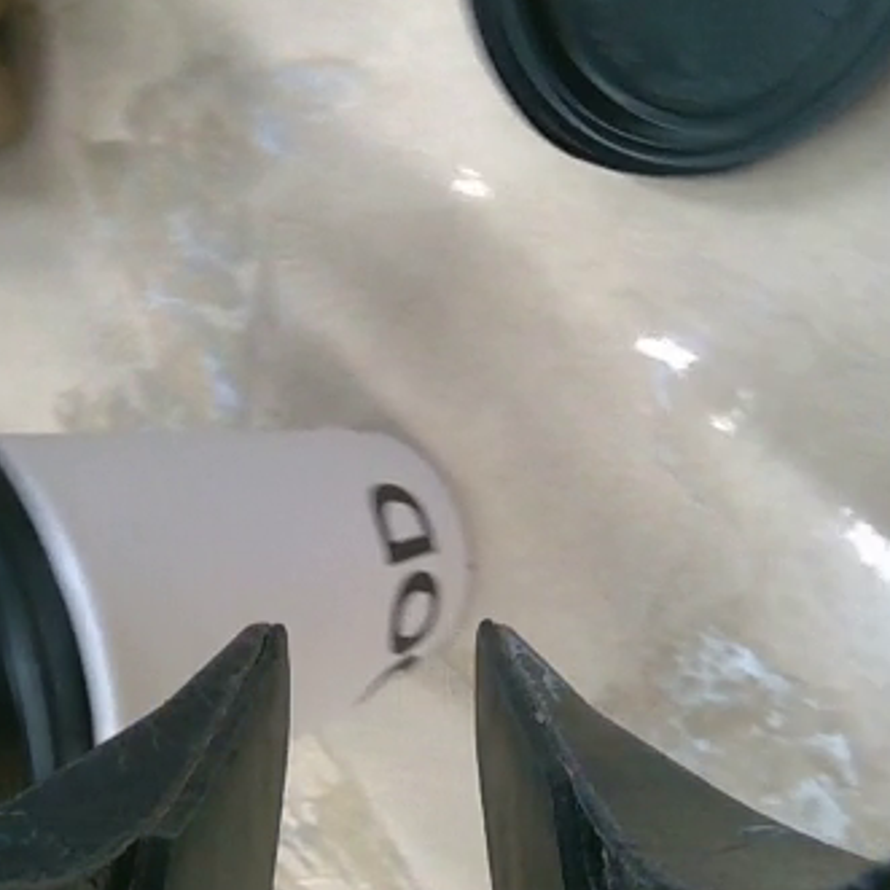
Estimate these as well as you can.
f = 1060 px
The black lid at (678, 12) left of the gripper? Yes or no?
no
Would lining up on the lidless white cup mean heading right? Yes or no?
no
Distance the end effector must still advance to come level with the black lid at (678, 12)? Roughly is fine. Tell me briefly.
109 millimetres ahead.
Guess how far the lidless white cup is from the lens. Roughly is fine. Tell me briefly.
Roughly 184 millimetres.
